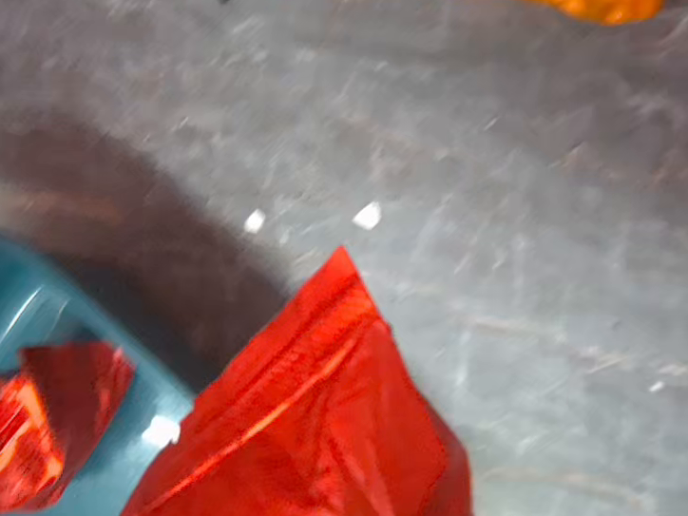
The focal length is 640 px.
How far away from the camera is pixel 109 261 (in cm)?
28.8

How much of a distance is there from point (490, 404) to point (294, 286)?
0.092 m

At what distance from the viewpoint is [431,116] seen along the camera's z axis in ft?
0.850

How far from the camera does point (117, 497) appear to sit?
29.0cm

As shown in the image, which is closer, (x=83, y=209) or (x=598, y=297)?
(x=598, y=297)

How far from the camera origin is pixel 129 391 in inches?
11.32

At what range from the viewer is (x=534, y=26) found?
251 mm

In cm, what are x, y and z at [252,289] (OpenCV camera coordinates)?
(-4.0, 1.3, 27.5)

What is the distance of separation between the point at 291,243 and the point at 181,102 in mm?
75

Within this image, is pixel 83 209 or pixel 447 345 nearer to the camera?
pixel 447 345

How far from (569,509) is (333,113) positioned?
176 mm

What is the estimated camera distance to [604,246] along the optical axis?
0.812 ft

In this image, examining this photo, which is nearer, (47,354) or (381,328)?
(381,328)

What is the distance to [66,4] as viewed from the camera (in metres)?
0.289

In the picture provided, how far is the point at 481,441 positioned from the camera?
0.846 feet

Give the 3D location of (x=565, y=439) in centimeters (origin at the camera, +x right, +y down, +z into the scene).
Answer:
(8.7, 6.7, 25.1)

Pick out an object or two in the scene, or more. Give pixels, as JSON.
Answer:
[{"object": "red foil pouch", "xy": [313, 495]}]

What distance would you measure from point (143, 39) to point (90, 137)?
0.047 m
